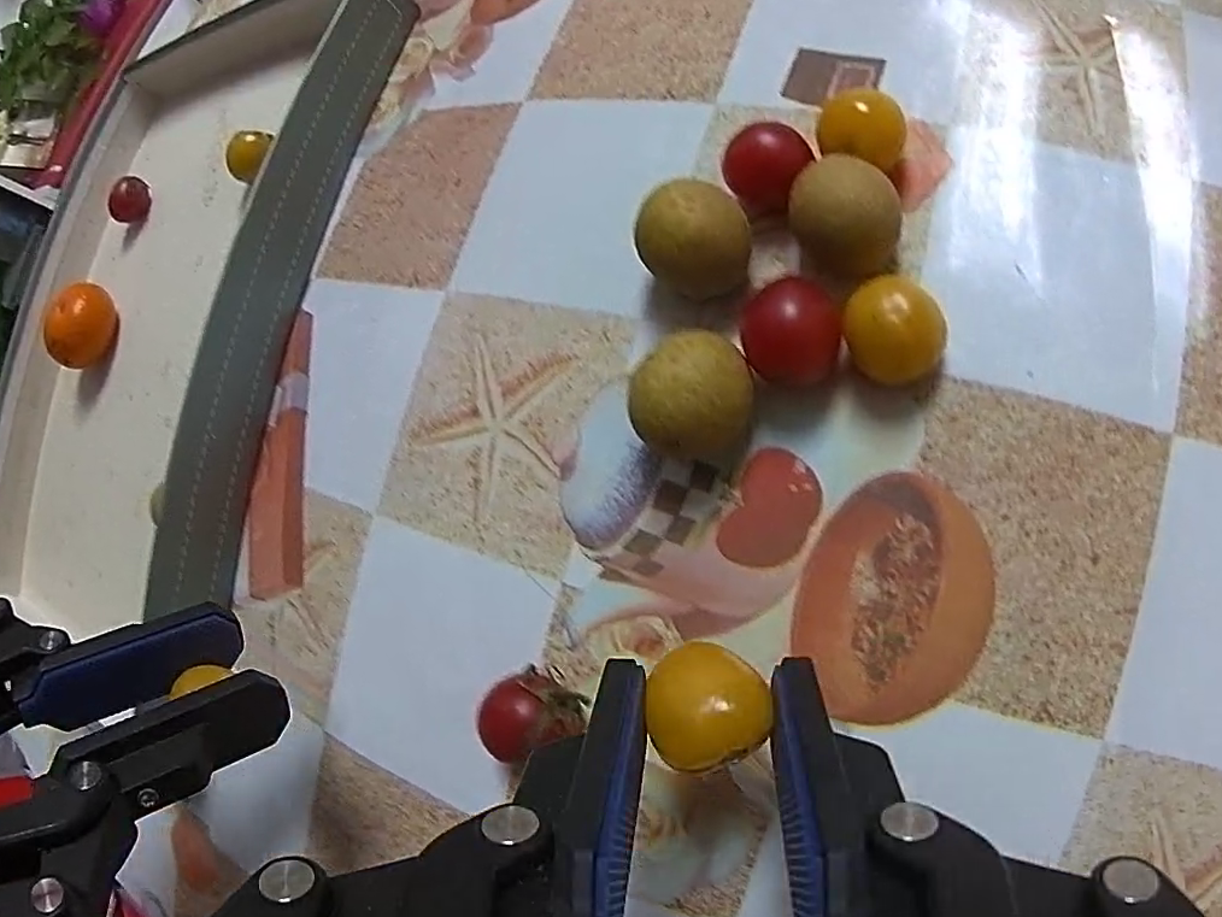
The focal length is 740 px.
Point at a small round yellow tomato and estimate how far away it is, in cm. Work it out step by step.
Position in the image: (892, 324)
Edge pixels: (869, 280), (918, 378)
Span in the image = √((918 − 869)² + (378 − 280)²) = 110 px
Actual span ≈ 2.2 cm
Depth = focal length × actual span ÷ span in the image = 740 × 2.2 ÷ 110 = 14.8 cm
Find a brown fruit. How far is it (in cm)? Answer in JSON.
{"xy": [845, 210], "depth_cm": 14.2}
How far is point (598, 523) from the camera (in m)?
0.172
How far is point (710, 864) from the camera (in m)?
0.151
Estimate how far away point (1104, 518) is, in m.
0.138
